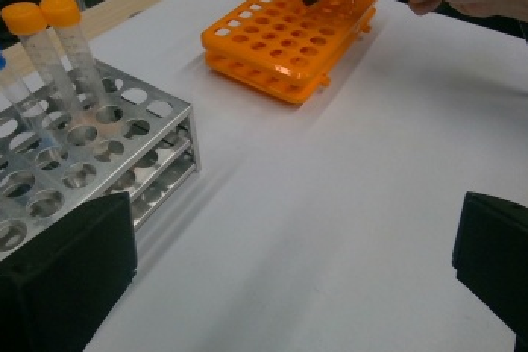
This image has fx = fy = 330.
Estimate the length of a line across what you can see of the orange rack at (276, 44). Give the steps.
Real size ≈ 15.6 cm
Opposite edges: (207, 50), (345, 50)
Size in the image = 345 − 207 = 138 px
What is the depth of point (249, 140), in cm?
31.8
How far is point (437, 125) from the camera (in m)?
0.348
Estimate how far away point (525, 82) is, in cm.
40.1
